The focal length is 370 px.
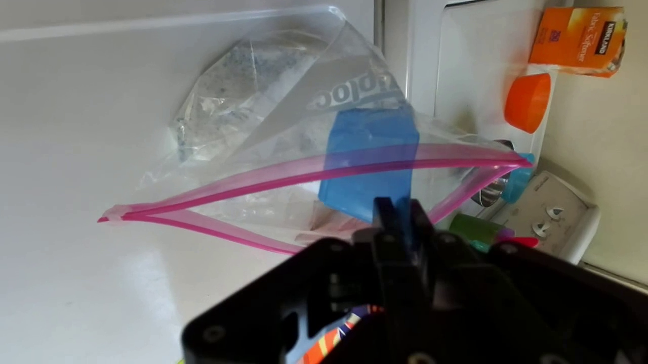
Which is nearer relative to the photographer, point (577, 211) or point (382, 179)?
point (382, 179)

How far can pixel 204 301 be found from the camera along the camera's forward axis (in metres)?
0.36

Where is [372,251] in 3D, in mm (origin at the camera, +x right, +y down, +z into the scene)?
(15, 22, 120)

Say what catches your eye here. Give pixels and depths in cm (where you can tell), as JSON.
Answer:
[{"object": "blue plastic scoop", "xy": [369, 184], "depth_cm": 18.5}, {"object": "clear zip bag", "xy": [284, 81]}]

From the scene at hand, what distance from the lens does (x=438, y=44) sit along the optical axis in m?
0.51

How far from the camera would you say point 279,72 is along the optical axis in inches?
12.83

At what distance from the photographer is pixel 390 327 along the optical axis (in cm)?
7.8

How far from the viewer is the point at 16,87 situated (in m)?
0.21

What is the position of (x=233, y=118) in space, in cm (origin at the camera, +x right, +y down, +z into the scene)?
(-7.7, -5.4, 30.5)

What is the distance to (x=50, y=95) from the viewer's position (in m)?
0.23

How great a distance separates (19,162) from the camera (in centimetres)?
22.3

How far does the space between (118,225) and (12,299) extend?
0.07 metres

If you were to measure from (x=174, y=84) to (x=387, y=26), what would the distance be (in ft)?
0.96

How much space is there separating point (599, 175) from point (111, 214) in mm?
1150

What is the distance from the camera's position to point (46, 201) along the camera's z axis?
240 millimetres

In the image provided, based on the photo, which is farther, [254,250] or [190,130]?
[254,250]

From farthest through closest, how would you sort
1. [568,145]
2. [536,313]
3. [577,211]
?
[568,145] > [577,211] > [536,313]
